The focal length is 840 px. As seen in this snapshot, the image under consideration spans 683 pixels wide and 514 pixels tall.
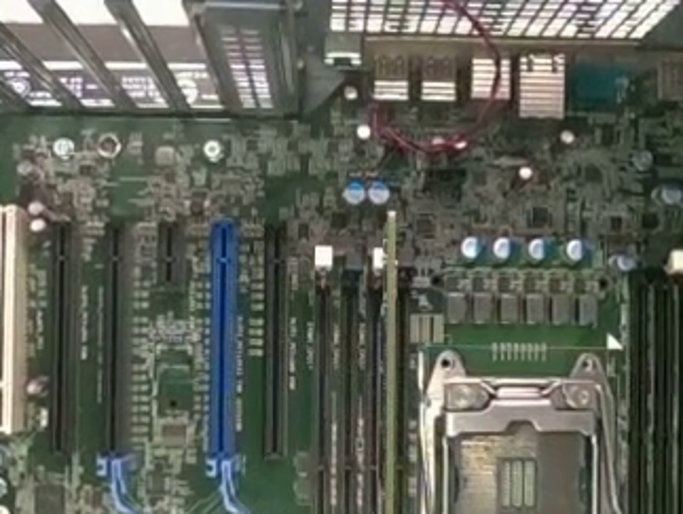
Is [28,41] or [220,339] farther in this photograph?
[220,339]

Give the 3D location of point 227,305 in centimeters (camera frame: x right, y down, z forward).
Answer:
(-4.4, 1.9, 32.2)

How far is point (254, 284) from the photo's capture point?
32.8 centimetres

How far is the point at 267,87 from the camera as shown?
0.30 metres

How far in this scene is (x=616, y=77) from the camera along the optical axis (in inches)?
13.05

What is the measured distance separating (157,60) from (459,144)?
0.399ft

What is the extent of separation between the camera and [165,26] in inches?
9.71

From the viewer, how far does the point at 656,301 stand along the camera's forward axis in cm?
32.9

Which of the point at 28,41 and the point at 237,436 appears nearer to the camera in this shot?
the point at 28,41

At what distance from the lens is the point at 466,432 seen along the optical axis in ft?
1.05

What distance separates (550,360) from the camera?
0.33m

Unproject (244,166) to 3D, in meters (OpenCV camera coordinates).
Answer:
(-0.038, -0.035, 0.334)

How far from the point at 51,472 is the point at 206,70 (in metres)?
0.16

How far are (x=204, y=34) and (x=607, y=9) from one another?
0.13m

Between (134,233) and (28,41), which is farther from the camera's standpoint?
(134,233)

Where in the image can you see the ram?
[392,434]

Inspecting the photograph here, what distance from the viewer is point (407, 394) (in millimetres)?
324

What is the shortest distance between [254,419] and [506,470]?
0.330ft
